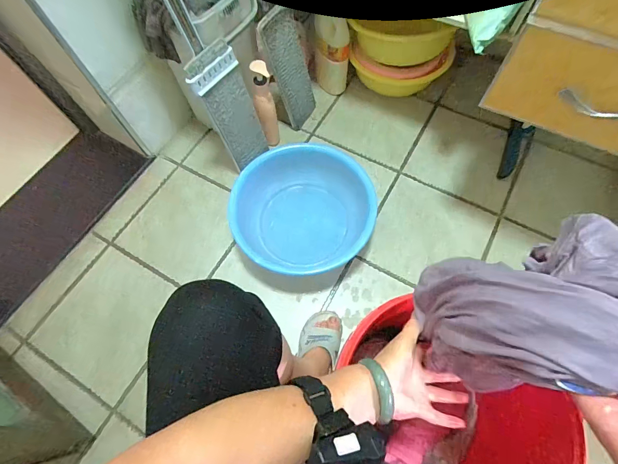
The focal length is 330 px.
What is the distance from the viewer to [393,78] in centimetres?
102.9

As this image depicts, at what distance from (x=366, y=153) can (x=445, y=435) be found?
2.444ft

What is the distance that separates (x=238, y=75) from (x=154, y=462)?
0.772 m

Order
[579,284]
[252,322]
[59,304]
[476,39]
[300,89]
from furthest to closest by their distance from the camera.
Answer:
1. [300,89]
2. [59,304]
3. [476,39]
4. [252,322]
5. [579,284]

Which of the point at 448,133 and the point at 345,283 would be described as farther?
the point at 448,133

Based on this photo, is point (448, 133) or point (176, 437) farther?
point (448, 133)

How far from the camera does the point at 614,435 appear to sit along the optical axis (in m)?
0.207

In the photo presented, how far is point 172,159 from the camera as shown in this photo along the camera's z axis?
1066 mm

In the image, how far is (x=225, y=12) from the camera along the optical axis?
2.323 ft

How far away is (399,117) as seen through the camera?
1.057m

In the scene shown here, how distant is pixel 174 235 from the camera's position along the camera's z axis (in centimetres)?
92.4

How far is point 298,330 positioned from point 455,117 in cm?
81.6

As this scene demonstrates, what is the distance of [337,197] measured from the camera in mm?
938

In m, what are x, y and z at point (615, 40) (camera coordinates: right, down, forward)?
(0.421, -0.263, 0.449)

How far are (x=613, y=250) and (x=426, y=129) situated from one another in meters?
0.870

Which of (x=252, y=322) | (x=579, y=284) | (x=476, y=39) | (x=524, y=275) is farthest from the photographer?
(x=476, y=39)

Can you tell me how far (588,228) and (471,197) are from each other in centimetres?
73.2

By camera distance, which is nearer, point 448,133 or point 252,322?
point 252,322

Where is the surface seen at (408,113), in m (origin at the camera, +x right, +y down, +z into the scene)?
(0.324, -0.383, 1.060)

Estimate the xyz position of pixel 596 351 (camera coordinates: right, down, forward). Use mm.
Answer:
(190, 79, 216)

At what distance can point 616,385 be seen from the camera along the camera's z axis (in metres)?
0.212

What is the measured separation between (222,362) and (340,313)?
463mm

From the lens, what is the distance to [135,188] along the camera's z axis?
38.74 inches
